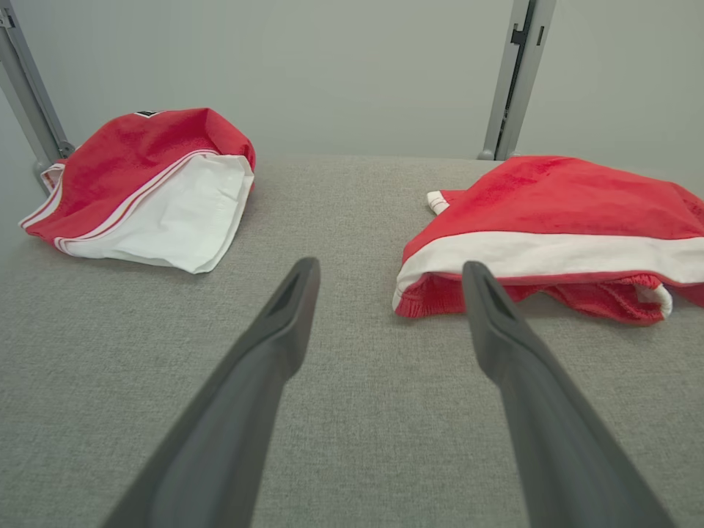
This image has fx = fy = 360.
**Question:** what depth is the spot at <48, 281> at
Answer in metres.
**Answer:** 0.285 m

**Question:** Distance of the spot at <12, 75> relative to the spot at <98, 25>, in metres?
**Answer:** 0.221 m

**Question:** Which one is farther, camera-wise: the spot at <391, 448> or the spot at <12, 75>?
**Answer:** the spot at <12, 75>

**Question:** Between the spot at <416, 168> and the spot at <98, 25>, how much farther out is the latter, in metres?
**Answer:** 0.259 m

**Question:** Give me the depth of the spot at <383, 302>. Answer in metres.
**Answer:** 0.252 m

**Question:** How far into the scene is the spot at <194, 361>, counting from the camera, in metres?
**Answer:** 0.223 m

